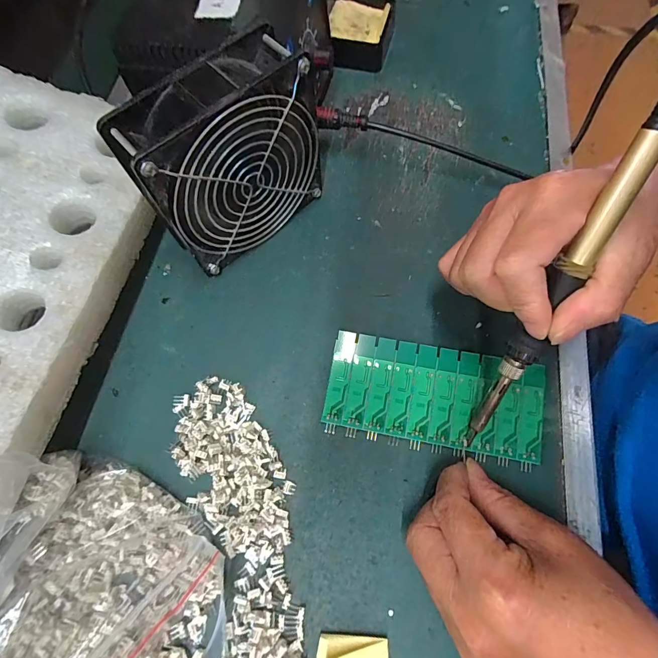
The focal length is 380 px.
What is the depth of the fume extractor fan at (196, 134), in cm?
25.9
